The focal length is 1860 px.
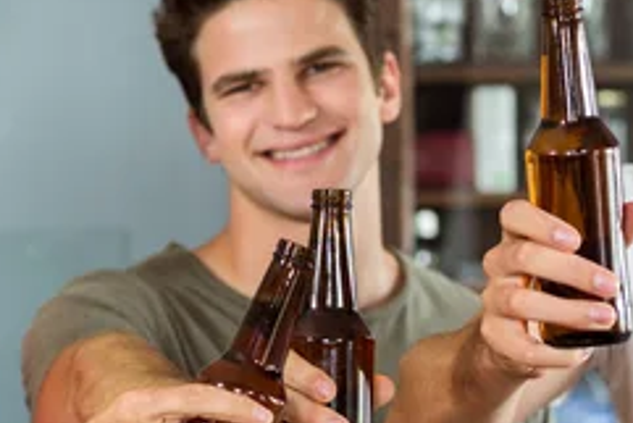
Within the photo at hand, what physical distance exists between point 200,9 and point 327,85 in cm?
14

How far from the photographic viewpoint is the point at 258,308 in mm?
1299

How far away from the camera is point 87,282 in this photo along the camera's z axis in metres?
1.63

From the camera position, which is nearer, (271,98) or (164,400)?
(164,400)

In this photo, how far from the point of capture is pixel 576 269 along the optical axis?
1.22m

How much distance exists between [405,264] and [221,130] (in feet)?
0.76

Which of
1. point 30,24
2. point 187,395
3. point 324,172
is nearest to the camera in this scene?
point 187,395

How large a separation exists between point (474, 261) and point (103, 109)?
71 cm

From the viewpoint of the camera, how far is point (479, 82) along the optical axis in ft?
10.9

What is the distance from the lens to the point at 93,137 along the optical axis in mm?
3319

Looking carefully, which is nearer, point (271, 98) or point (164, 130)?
point (271, 98)

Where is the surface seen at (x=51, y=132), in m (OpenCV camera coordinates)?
(-0.47, -0.14, 3.31)

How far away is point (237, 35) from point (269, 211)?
0.17m

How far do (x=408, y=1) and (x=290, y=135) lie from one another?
1.61 meters

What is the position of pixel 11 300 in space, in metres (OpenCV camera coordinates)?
(-0.53, 0.16, 3.28)

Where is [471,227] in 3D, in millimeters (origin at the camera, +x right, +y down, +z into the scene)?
(277, 28, 3312)

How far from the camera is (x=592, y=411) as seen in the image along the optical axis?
3368mm

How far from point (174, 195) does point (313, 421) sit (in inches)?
81.9

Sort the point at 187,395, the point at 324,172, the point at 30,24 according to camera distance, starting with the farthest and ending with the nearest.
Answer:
the point at 30,24 → the point at 324,172 → the point at 187,395

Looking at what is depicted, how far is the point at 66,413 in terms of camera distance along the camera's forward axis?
56.5 inches

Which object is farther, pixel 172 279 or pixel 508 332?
pixel 172 279

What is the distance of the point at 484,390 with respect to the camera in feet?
4.57

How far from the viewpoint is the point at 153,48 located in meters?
3.31
